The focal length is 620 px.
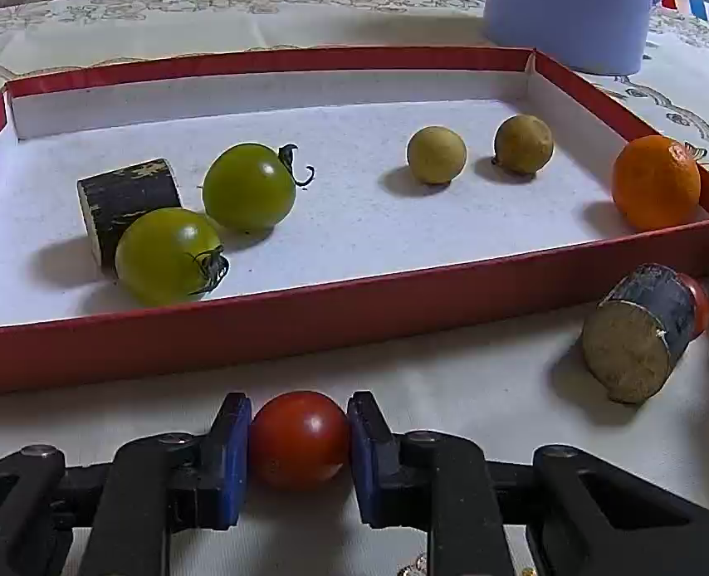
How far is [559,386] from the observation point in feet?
0.64

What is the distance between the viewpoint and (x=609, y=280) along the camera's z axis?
0.714 ft

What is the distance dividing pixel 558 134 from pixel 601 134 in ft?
0.09

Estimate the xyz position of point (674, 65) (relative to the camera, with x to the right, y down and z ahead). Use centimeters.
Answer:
(31.9, -21.2, 52.5)

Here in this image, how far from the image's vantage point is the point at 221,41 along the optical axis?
0.44 m

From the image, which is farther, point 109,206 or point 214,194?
point 214,194

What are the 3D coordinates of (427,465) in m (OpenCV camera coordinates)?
(0.013, 0.031, 0.105)

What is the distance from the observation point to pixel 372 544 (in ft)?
0.48

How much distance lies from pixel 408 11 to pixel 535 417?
48.3 cm

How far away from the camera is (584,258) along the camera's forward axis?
0.660 feet

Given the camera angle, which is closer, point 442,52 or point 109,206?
point 109,206

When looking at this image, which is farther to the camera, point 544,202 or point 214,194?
point 544,202

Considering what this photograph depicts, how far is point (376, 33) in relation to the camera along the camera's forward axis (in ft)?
1.58

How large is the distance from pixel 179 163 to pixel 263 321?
0.461 feet

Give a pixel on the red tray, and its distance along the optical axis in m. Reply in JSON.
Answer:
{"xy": [330, 323], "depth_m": 0.185}

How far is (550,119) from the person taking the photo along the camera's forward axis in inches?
13.99

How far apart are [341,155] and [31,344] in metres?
0.19

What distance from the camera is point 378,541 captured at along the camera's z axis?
0.15 meters

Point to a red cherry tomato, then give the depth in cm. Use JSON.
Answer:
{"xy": [300, 441], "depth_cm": 13.3}
